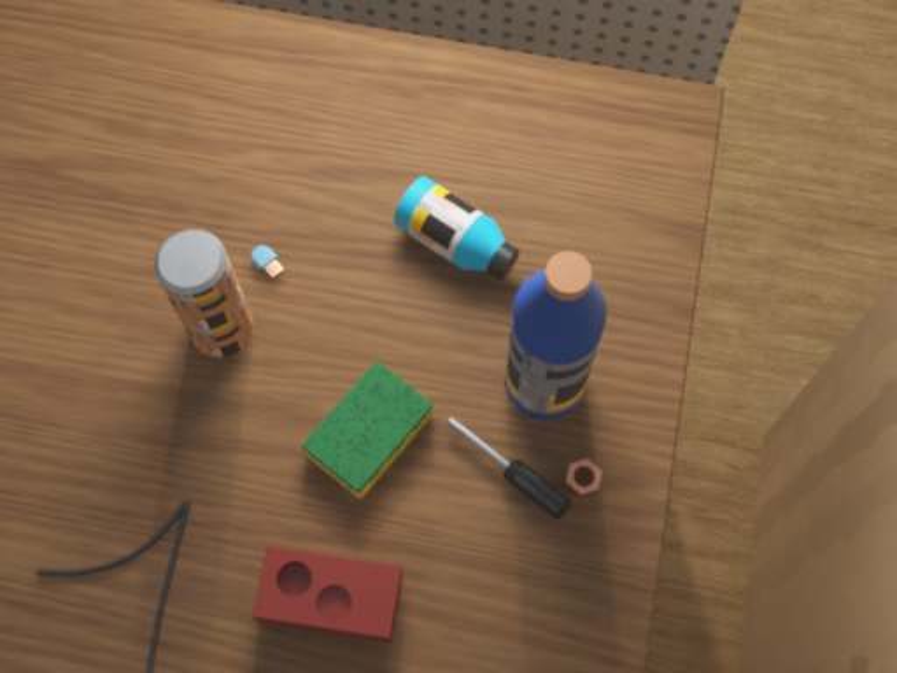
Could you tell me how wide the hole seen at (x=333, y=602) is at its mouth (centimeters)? 2.6
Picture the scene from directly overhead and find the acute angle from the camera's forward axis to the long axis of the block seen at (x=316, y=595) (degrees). 81
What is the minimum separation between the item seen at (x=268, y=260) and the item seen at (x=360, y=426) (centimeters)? 12.1
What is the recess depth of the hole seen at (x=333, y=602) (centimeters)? 0.7
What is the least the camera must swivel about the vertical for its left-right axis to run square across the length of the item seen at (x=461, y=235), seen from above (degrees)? 54
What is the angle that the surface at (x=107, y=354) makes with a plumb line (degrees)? 90
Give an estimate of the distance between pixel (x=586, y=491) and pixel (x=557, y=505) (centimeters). 2.7
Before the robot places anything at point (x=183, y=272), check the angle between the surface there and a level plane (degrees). 0
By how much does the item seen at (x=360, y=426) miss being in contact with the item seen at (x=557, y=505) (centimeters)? 1.5
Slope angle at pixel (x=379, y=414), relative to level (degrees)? 0
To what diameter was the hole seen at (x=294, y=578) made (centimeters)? 2.6
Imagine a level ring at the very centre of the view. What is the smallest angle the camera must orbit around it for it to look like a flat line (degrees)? 68
